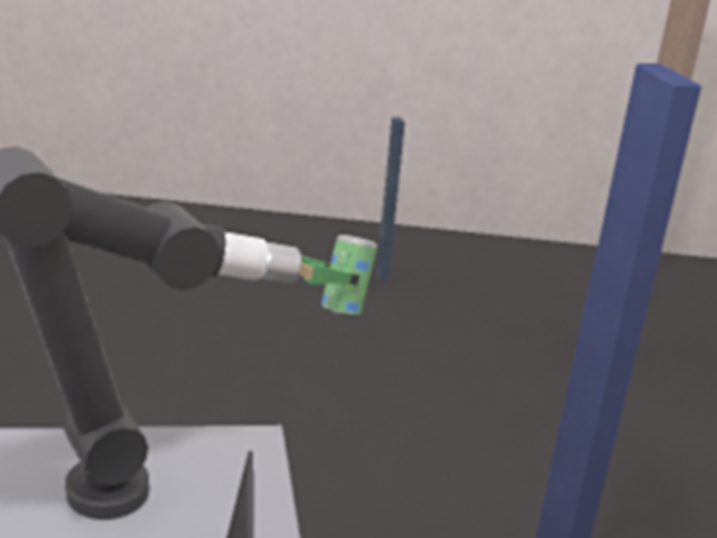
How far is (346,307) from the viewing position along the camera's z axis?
1.544 meters

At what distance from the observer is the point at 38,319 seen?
4.171 feet

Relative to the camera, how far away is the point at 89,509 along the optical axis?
1.408 m

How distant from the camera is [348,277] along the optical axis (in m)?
1.523

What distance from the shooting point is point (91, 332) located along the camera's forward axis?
131.0 centimetres

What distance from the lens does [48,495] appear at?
1.459 metres

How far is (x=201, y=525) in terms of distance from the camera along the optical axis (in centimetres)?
143.4

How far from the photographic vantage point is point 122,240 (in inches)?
51.24

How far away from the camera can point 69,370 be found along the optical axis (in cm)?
131.1
